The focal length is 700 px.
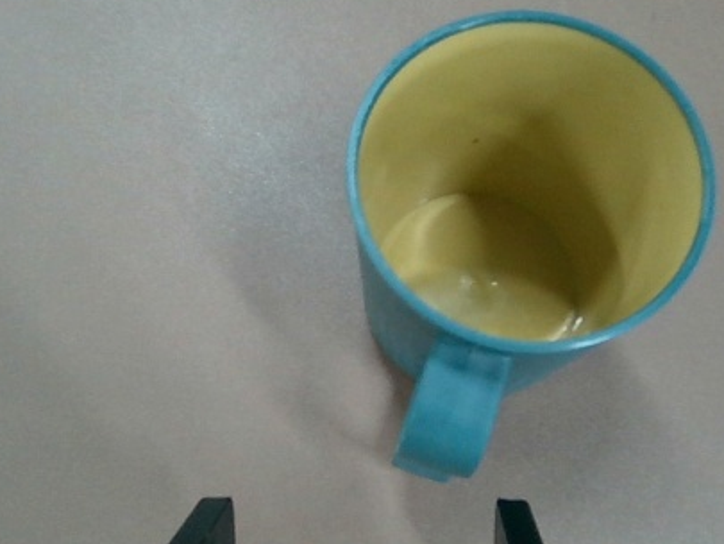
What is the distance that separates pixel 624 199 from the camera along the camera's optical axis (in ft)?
0.646

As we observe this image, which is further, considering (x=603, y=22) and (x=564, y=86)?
(x=603, y=22)

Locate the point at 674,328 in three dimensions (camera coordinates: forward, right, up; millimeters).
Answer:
(237, 111, -20)

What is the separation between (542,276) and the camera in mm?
242

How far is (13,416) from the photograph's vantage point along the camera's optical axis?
0.231 metres

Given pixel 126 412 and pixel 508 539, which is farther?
pixel 126 412

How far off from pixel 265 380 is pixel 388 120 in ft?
0.333

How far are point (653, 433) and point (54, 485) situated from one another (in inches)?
7.73

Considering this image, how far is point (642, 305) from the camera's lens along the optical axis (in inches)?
6.05

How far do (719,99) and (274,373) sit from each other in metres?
0.201

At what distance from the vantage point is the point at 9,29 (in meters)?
0.279

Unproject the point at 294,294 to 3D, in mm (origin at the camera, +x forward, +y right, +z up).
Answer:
(243, -23, -8)

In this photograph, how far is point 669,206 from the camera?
17.1 centimetres

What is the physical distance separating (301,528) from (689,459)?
5.12 inches

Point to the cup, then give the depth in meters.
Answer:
(535, 217), 0.249 meters

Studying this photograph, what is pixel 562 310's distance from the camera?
9.37 inches

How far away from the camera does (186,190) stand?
256 mm

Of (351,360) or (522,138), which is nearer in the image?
(522,138)
